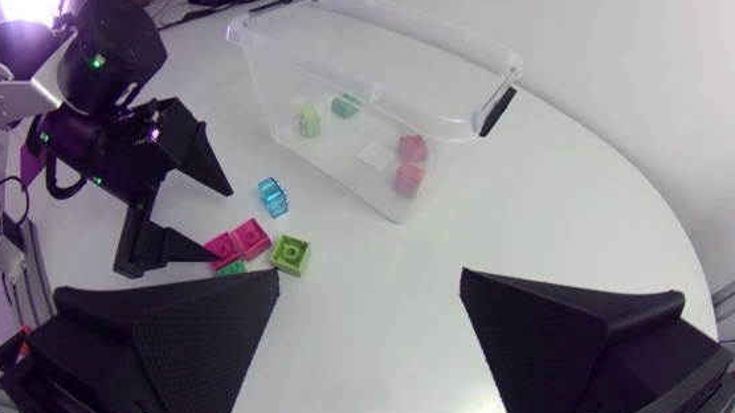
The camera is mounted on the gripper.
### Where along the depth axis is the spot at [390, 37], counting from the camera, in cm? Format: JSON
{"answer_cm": 34.5}

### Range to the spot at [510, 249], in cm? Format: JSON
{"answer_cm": 33.6}

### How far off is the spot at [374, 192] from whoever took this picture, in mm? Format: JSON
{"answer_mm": 329}

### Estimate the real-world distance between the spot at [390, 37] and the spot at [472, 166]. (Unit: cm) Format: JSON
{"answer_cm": 21.0}

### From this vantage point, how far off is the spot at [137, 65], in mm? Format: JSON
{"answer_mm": 117}

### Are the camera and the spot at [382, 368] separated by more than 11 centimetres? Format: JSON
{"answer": true}

